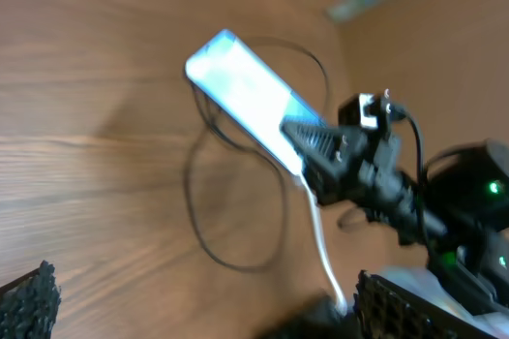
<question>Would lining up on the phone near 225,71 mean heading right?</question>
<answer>Yes</answer>
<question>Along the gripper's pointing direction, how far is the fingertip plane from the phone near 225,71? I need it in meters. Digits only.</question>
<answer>0.281</answer>
